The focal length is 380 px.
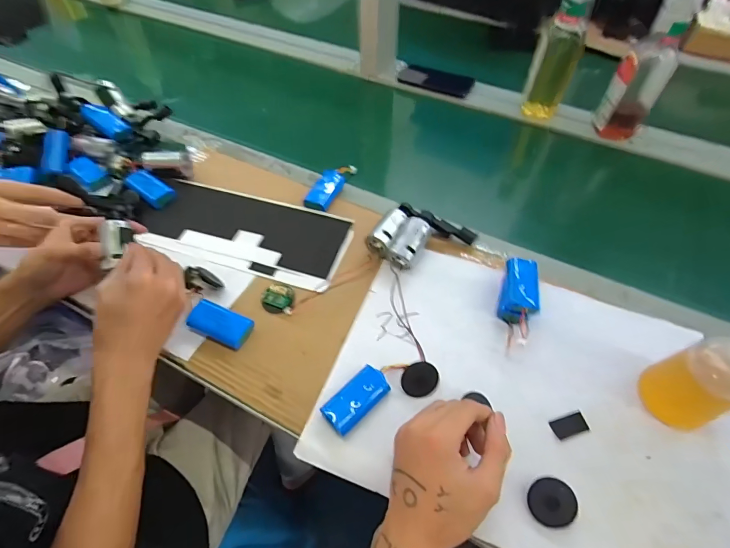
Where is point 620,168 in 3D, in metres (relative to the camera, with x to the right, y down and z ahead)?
(0.465, -0.190, 0.692)

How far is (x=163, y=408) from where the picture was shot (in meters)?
0.593

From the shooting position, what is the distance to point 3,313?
43.6 centimetres

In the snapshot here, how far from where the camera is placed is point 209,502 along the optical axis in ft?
1.649

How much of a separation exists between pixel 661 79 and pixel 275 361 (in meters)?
0.700

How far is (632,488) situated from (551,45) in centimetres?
62.7

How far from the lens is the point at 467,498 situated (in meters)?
0.285

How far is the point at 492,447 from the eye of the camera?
0.306m

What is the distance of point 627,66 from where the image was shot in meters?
0.584

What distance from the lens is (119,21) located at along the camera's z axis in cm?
104.3

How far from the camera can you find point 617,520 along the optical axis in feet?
1.035

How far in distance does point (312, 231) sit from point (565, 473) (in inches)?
15.29

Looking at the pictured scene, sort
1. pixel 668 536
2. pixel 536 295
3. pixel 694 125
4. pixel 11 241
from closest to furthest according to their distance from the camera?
pixel 668 536, pixel 536 295, pixel 11 241, pixel 694 125

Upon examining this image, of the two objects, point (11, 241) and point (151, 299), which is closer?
point (151, 299)

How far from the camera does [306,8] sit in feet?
4.281

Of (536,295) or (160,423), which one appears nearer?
(536,295)

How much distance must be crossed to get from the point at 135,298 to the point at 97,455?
0.141 m

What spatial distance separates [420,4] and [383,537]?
1.104 meters

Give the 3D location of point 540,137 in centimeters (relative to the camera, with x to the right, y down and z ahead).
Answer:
(31.6, -24.4, 69.0)

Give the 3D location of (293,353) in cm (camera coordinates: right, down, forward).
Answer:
(-7.8, 8.9, 42.2)

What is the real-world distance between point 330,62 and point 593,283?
2.127 ft

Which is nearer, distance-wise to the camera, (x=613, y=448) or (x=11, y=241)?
(x=613, y=448)

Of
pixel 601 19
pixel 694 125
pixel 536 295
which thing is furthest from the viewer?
pixel 694 125
